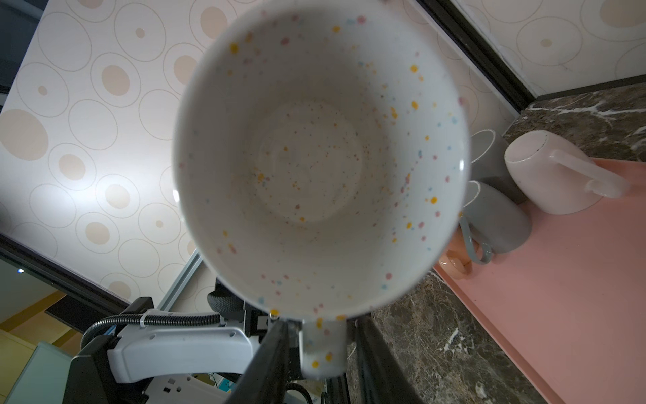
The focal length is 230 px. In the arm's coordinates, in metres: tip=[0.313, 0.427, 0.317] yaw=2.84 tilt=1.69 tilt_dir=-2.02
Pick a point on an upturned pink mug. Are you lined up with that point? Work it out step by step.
Upturned pink mug: at (545, 175)
Where the gripper would land if lowered straight down: below the picture
Error right in the picture ≈ 0.206 m
Error up in the picture ≈ 0.216 m
Picture right, in the arm's axes = (cos(yaw), sin(yaw)) = (cos(2.84), sin(2.84)) = (-0.955, 0.297)
Picture up, in the arm's axes = (-sin(yaw), cos(yaw)) = (-0.297, -0.955)
Move = error right · picture right + error up · picture up = 0.206 · (-0.955, 0.297) + 0.216 · (-0.297, -0.955) = (-0.261, -0.145) m
Goal = tip + move = (0.313, 0.427) + (-0.261, -0.145) = (0.052, 0.282) m
Length of the move = √((-0.261)² + (-0.145)²) = 0.299 m
Lined up (within 0.02 m)? 0.299 ≥ 0.02, so no
